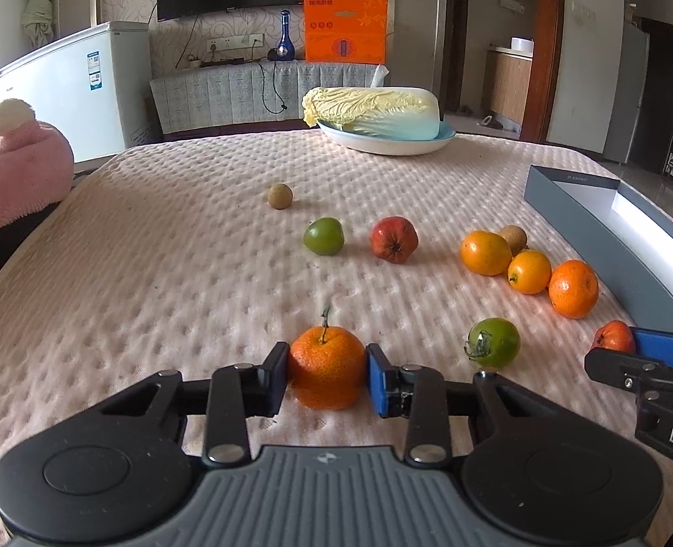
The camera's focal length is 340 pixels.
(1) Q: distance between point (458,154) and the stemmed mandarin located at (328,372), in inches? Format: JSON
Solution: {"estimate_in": 16.8}
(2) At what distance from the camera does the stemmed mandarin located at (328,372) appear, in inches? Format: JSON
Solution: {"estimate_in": 5.1}
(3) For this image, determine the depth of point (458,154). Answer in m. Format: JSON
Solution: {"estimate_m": 0.454}
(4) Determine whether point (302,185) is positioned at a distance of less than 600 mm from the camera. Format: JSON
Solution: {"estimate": true}
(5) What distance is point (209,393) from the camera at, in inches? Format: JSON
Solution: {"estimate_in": 3.3}
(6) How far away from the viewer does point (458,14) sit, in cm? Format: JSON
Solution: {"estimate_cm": 252.9}
